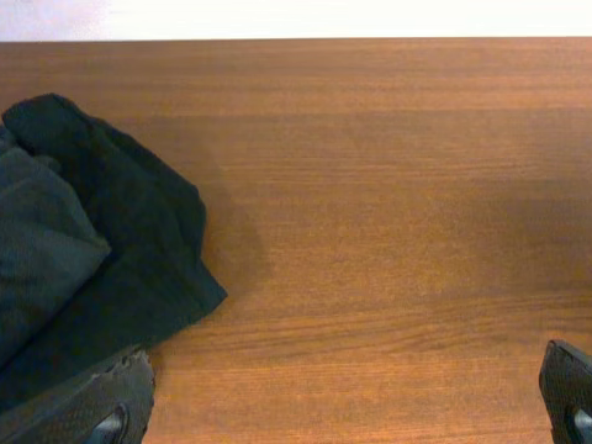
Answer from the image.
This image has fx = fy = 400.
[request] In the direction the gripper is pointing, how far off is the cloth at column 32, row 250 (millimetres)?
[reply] 140 millimetres
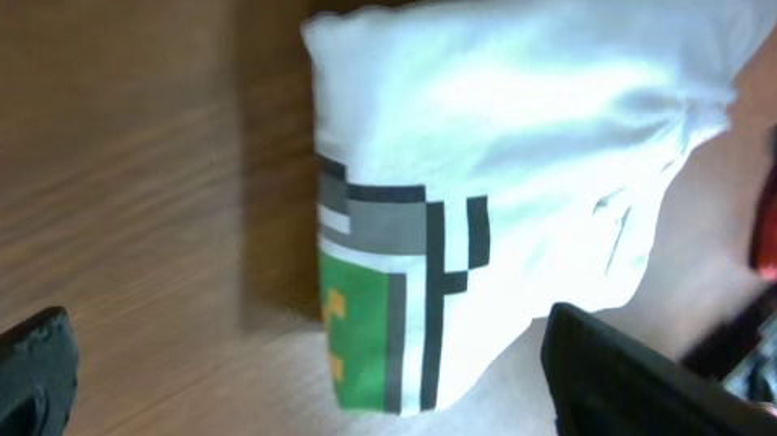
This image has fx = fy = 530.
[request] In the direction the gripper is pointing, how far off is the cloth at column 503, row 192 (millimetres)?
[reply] 110 millimetres
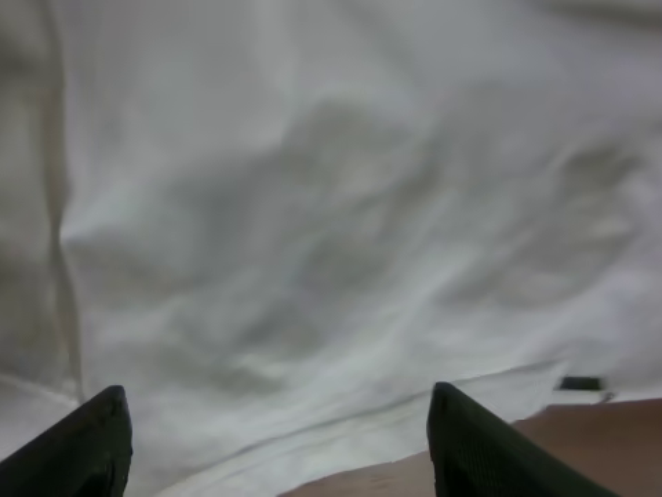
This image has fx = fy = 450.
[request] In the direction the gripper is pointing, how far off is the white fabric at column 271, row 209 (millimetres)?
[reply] 59 millimetres
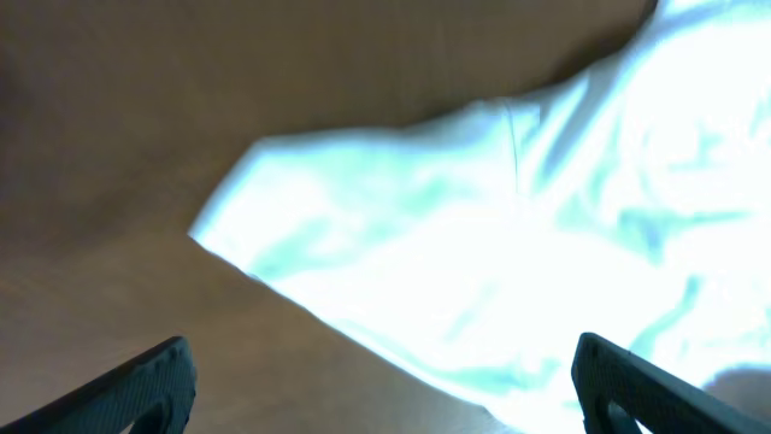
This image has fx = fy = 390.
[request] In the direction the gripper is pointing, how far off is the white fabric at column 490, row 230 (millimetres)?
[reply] 159 millimetres
